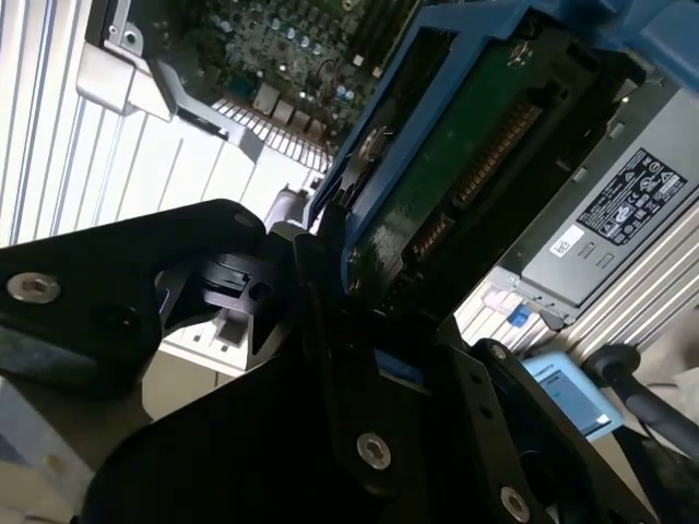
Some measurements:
Query: how far away is the surface at (178, 195) from the camera in this shot
A rough figure will do.
Result: It's about 49 cm away.
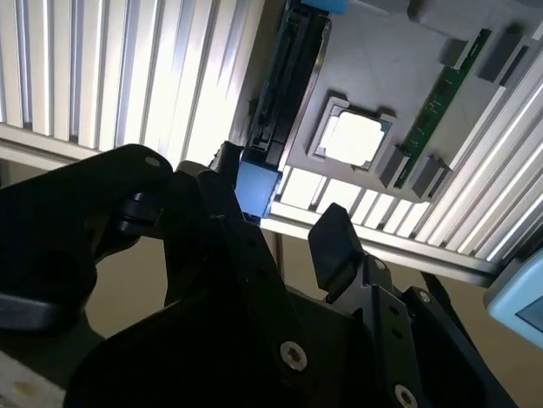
Query: how far away is the surface at (341, 110) from the camera in this shot
A rough figure will do.
Result: It's about 29 cm away.
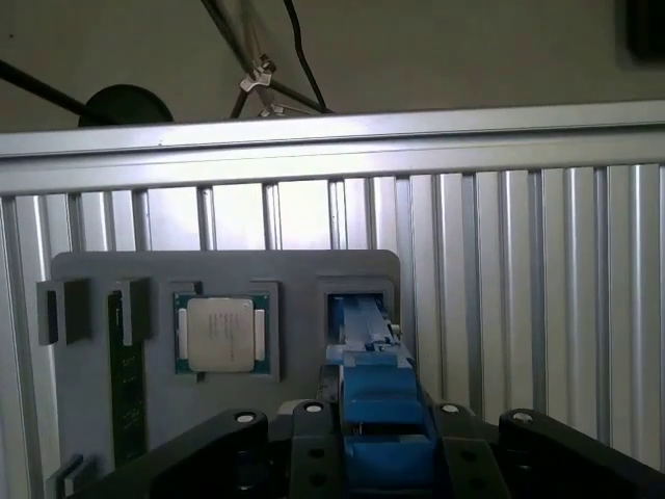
Query: how far away is the surface at (338, 430) from the camera in this shot
A rough figure will do.
Result: It's about 10 cm away.
